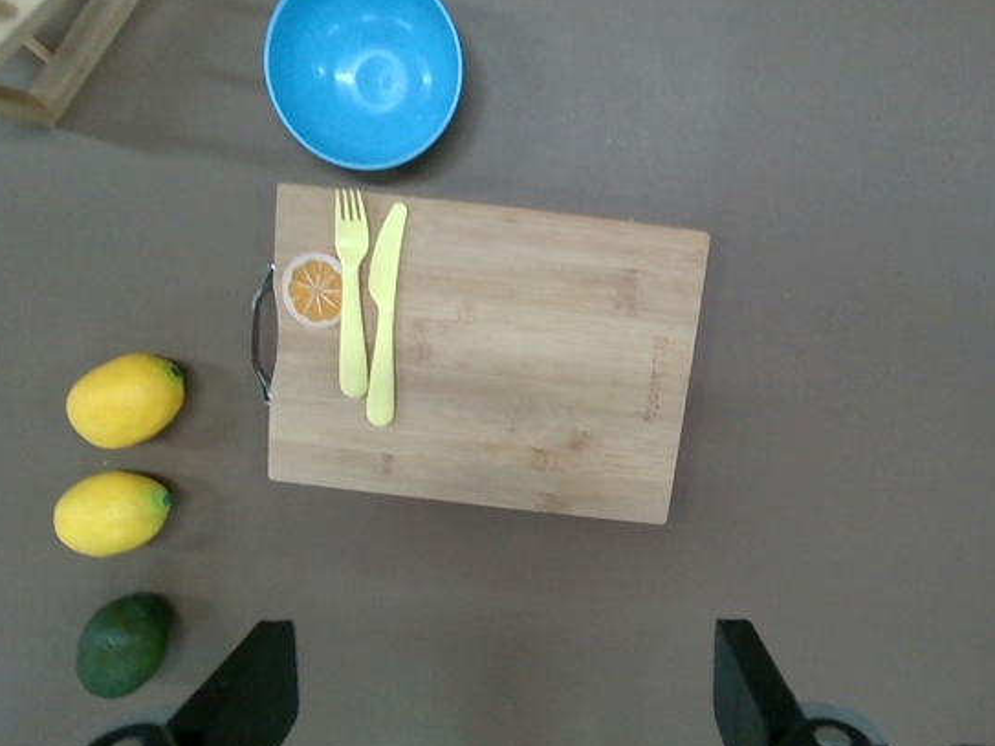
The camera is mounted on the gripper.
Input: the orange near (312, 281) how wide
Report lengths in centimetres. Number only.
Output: 4.5
